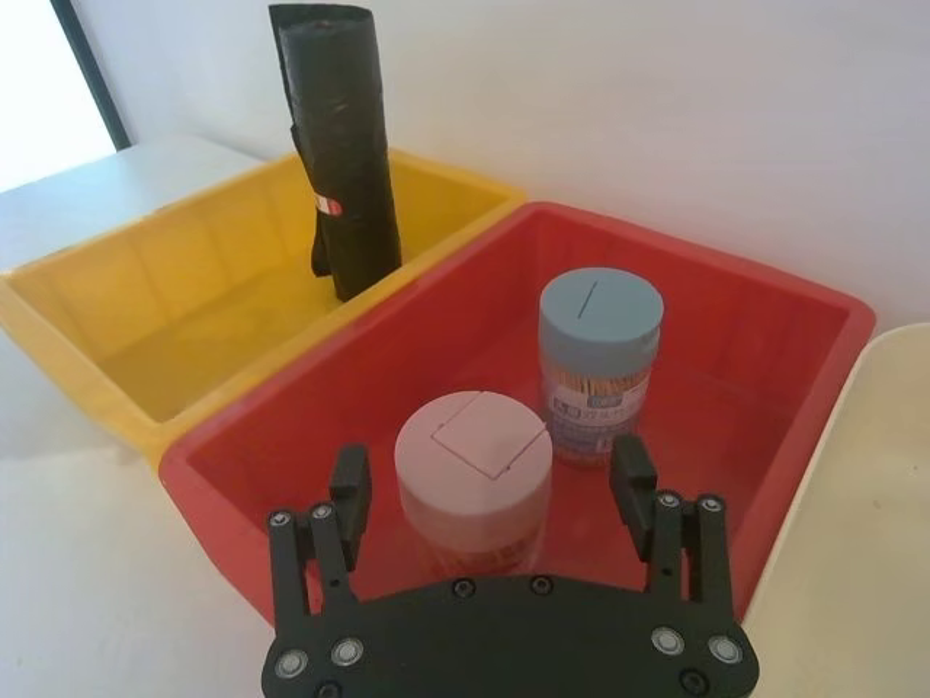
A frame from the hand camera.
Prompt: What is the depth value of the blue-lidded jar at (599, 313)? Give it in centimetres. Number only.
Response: 22.4

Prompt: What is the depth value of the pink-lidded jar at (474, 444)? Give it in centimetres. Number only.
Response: 17.6

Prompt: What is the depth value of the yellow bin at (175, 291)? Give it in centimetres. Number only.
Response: 36.5

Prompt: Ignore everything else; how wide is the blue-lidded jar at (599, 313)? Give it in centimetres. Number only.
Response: 4.4

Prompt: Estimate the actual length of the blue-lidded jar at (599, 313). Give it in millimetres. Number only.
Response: 82

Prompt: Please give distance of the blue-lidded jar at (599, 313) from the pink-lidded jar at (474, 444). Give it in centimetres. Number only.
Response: 8.2

